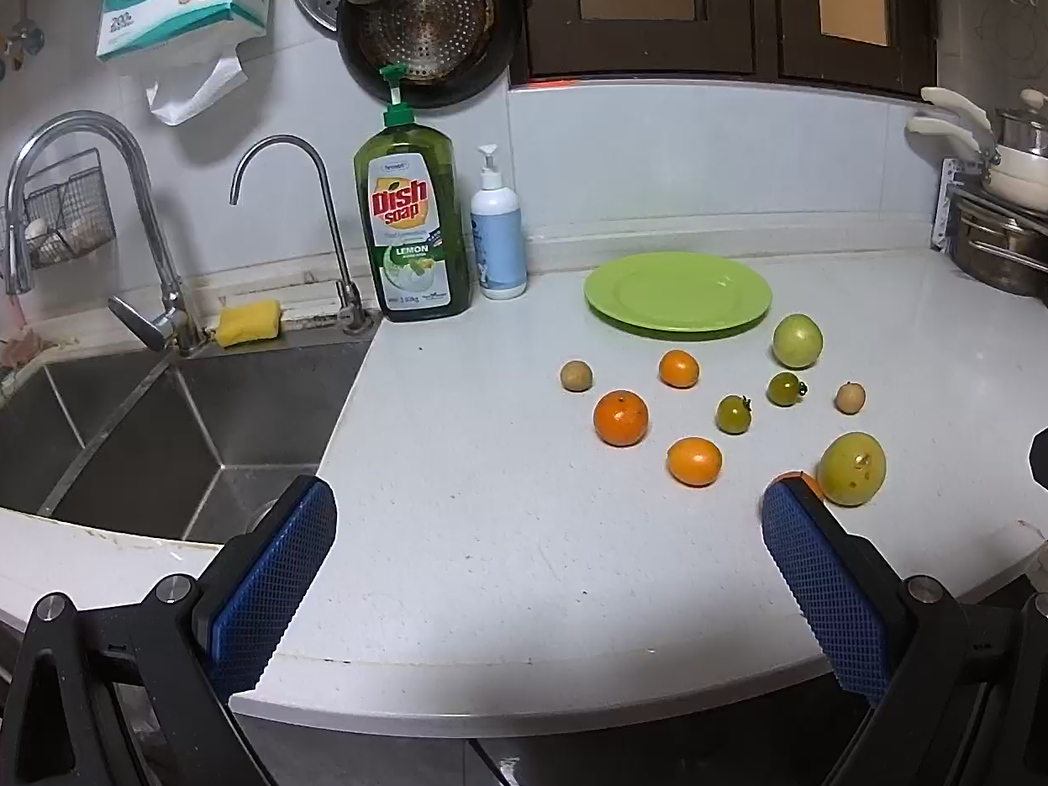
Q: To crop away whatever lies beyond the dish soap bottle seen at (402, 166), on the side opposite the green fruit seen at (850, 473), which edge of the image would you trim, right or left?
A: Left.
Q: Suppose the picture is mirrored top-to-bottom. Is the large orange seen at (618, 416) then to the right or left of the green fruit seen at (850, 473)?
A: Left.
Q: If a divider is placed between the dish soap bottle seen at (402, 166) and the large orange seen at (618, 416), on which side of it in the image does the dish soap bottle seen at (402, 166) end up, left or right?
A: Left.
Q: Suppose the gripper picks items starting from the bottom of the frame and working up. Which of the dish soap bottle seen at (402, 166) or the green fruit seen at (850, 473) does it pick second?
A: The dish soap bottle.
